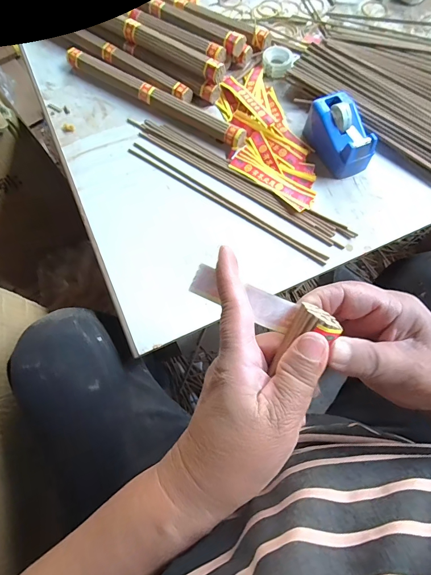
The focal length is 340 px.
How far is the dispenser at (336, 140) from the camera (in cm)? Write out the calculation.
Endpoints: (316, 99), (363, 171)
Real size ≈ 11.5 cm
Apparent size = √((363 − 316)² + (171 − 99)²) = 86 px
Distance from the camera = focal length × real size ÷ apparent size = 340 × 11.5 ÷ 86 = 45.5 cm
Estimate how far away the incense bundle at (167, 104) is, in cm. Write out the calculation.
Endpoints: (67, 55), (245, 142)
Real size ≈ 29.7 cm
Apparent size = √((245 − 67)² + (142 − 55)²) = 198 px
Distance from the camera = focal length × real size ÷ apparent size = 340 × 29.7 ÷ 198 = 51.0 cm
